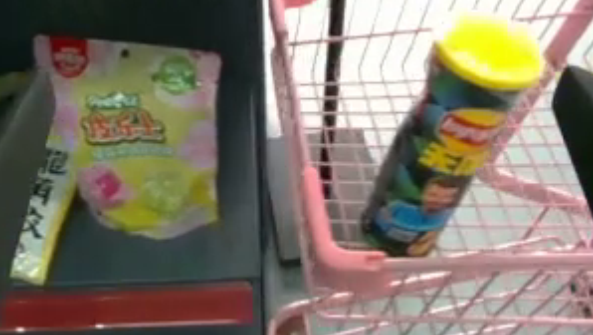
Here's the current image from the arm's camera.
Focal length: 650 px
depth of pixel <130, 132> - 576 mm
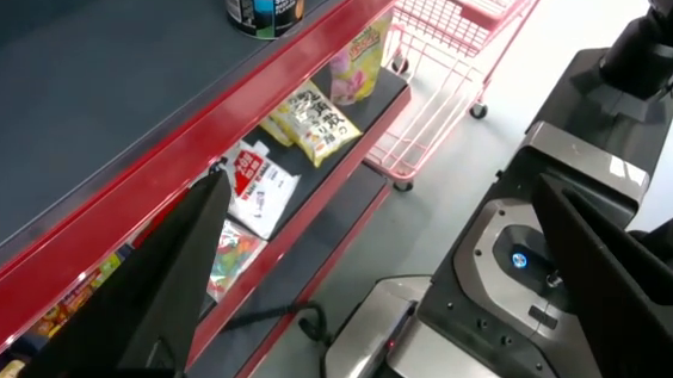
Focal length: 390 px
depth of pixel <181, 112> - 292 mm
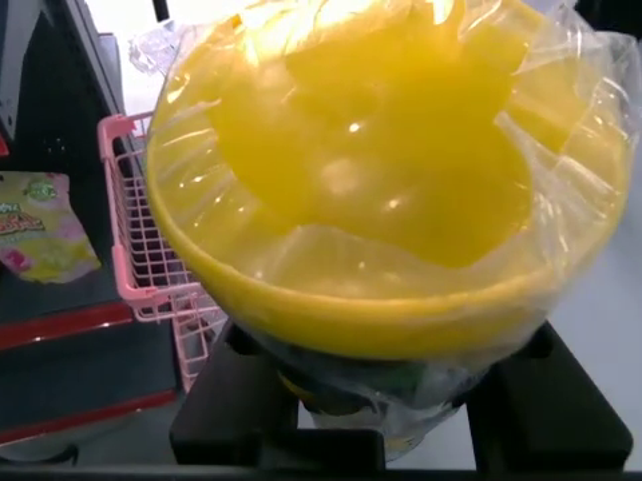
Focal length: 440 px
depth of pixel <639, 194> - 1793 mm
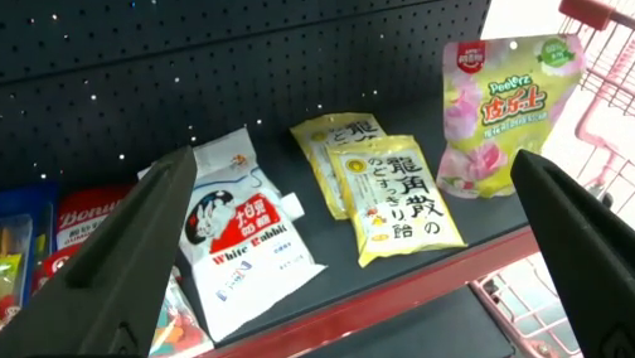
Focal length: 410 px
depth of pixel <188, 82> - 528 mm
